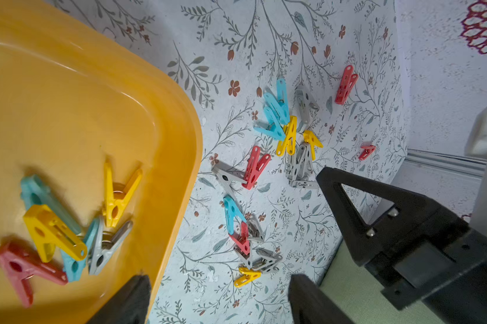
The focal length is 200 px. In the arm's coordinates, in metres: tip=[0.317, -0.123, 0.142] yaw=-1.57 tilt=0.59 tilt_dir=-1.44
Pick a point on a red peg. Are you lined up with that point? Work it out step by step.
Red peg: at (19, 261)
Going straight down, the gripper lands at: (160, 196)
Offset right in the picture ≈ -0.104 m
Offset up in the picture ≈ -0.030 m
Picture right, in the arm's axes = (cos(yaw), sin(yaw)) = (cos(-1.57), sin(-1.57)) = (0.001, -1.000)
Picture up, in the arm's axes = (-sin(yaw), cos(yaw)) = (1.000, 0.001)
Move = offset right × picture right + offset up × picture up = -0.104 × (0.001, -1.000) + (-0.030) × (1.000, 0.001) = (-0.030, 0.104) m
Target = tip + move = (0.317, -0.123) + (-0.030, 0.104) = (0.287, -0.019) m
Distance to move = √((-0.030)² + 0.104²) = 0.108 m
Lined up (within 0.02 m)? 0.108 ≥ 0.02, so no
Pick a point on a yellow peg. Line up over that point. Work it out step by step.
Yellow peg: at (51, 233)
Going straight down, the gripper lands at: (160, 196)
Offset right in the picture ≈ -0.078 m
Offset up in the picture ≈ -0.008 m
Picture right, in the arm's axes = (cos(yaw), sin(yaw)) = (cos(-1.57), sin(-1.57)) = (0.001, -1.000)
Picture up, in the arm's axes = (-sin(yaw), cos(yaw)) = (1.000, 0.001)
Move = offset right × picture right + offset up × picture up = -0.078 × (0.001, -1.000) + (-0.008) × (1.000, 0.001) = (-0.008, 0.078) m
Target = tip + move = (0.317, -0.123) + (-0.008, 0.078) = (0.309, -0.045) m
Distance to move = √((-0.008)² + 0.078²) = 0.078 m
Lined up already (within 0.02 m)? 0.078 ≥ 0.02, so no
